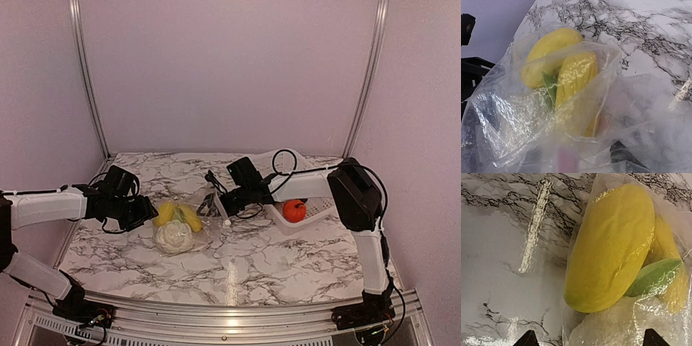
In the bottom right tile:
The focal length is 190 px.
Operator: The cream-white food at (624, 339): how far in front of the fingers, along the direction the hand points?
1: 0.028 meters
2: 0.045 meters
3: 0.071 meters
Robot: 1: 0.028 meters
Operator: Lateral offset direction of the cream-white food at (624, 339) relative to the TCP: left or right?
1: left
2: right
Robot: 2: right
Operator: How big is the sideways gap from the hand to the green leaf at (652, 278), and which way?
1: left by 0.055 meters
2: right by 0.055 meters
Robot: 2: right by 0.055 meters
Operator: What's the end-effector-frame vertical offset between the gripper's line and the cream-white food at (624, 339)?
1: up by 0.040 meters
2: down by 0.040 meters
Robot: 2: down by 0.040 meters
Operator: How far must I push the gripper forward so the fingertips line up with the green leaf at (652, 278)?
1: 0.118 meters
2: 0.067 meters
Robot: 2: 0.067 meters
